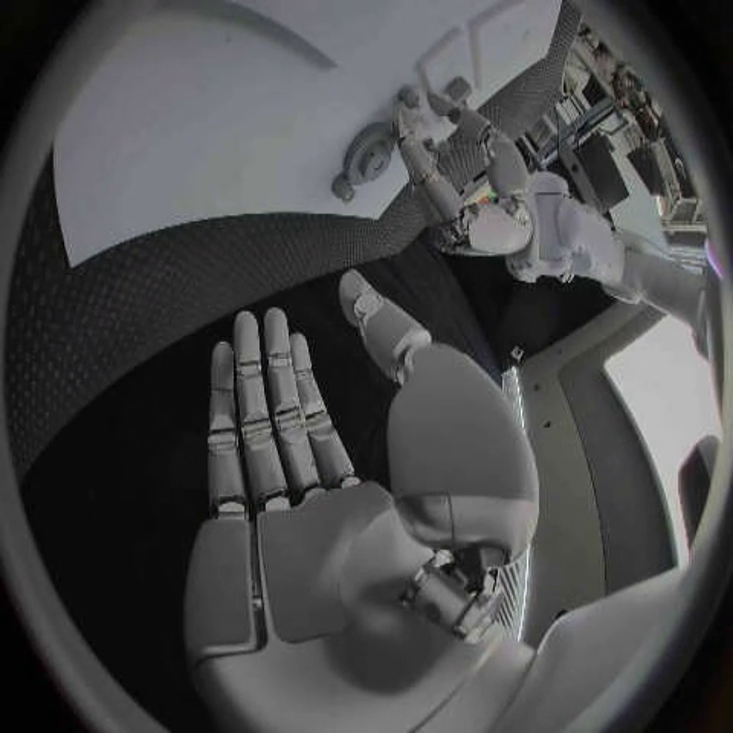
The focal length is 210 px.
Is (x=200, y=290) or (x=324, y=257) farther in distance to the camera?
(x=324, y=257)

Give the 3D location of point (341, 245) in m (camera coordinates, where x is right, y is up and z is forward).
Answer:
(-0.033, 0.162, 0.322)

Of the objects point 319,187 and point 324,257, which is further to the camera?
point 324,257

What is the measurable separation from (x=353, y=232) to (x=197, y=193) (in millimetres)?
261

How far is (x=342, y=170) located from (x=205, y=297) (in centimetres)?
17.3

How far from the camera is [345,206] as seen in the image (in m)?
0.232

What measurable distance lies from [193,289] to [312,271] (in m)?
0.203

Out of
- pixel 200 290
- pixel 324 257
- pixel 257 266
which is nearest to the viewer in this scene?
pixel 200 290

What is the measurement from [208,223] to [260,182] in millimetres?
46

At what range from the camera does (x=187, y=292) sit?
0.145 meters

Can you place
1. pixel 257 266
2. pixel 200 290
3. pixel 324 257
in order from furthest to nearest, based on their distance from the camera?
pixel 324 257, pixel 257 266, pixel 200 290

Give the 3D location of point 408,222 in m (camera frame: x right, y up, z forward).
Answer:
(0.119, 0.289, 0.462)

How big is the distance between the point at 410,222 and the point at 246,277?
426 mm

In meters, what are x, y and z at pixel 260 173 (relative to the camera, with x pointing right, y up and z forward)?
(-0.073, 0.112, 0.113)

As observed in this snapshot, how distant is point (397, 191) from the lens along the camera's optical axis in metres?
0.288

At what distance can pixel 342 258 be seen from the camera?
0.378 m

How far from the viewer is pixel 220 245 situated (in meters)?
0.140

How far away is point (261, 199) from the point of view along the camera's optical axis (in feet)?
0.443

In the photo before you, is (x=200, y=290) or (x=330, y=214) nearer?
(x=200, y=290)

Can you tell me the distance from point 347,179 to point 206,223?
0.135 metres

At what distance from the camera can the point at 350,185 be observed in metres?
0.181

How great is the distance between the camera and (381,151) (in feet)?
0.516

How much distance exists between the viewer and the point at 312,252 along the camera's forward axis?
275 millimetres
